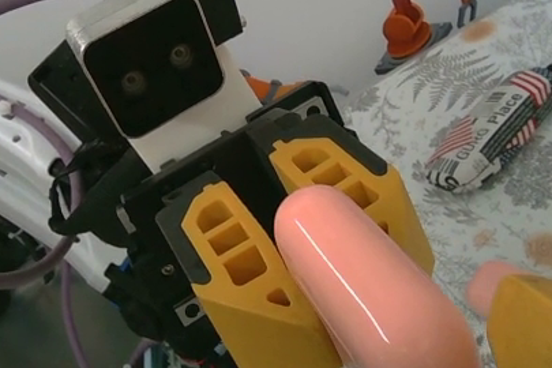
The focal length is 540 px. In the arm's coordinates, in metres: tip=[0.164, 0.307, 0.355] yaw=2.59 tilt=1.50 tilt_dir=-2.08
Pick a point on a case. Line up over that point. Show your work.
Case: pixel (378, 308)
Where the gripper would land: below the image
Error right in the image ≈ 0.022 m
Error up in the image ≈ 0.005 m
Image right, in the arm's axes = (cos(yaw), sin(yaw)) = (cos(2.59), sin(2.59)) = (-0.852, 0.524)
Image up, in the arm's axes = (-sin(yaw), cos(yaw)) = (-0.524, -0.852)
Move = error right × image right + error up × image up = 0.022 × (-0.852, 0.524) + 0.005 × (-0.524, -0.852) = (-0.021, 0.007) m
Target = tip + move = (0.164, 0.307) + (-0.021, 0.007) = (0.143, 0.314) m
Length of the move = √((-0.021)² + 0.007²) = 0.022 m
Already lined up (within 0.02 m)? 0.022 ≥ 0.02, so no
